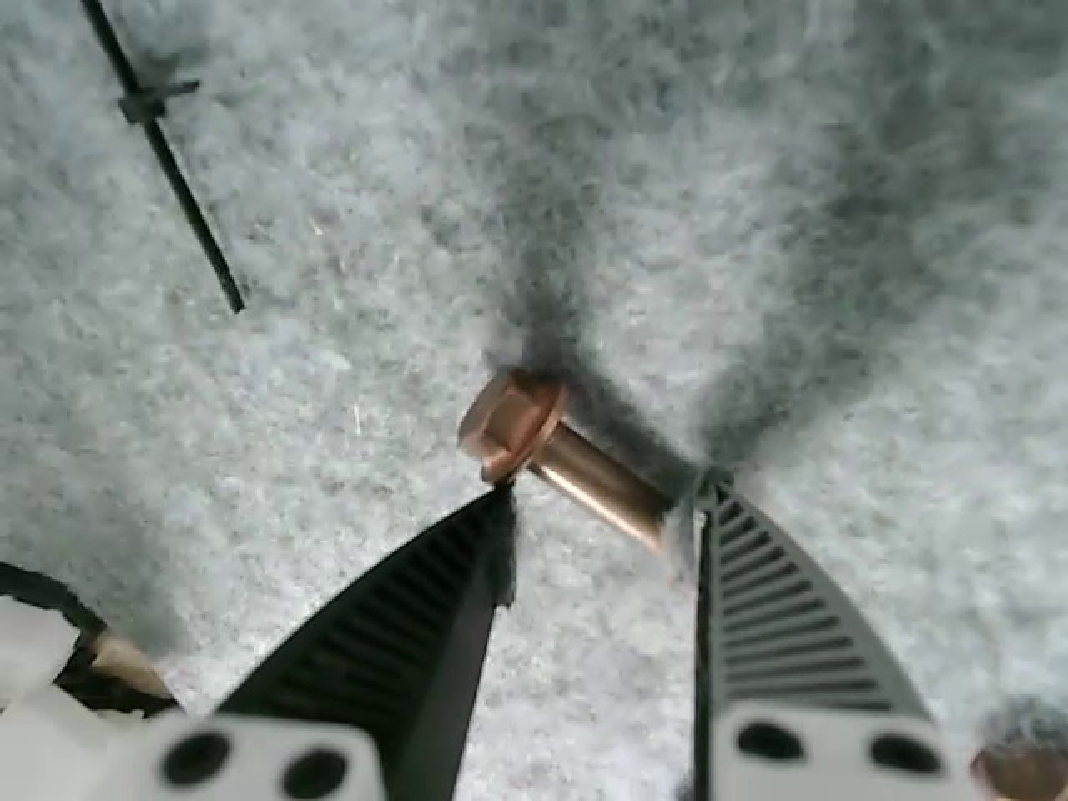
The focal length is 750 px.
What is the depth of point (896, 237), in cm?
9.4
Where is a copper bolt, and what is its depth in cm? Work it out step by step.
Location: (559, 459)
Edges: (470, 409), (646, 481)
Apparent size = sqrt((646 - 470)^2 + (481 - 409)^2) = 190 px
Physical size ≈ 3.2 cm
Depth = focal length * physical size / apparent size = 750 * 3.2 / 190 = 12.6 cm
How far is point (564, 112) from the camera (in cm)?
9.6
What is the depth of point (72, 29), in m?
0.11
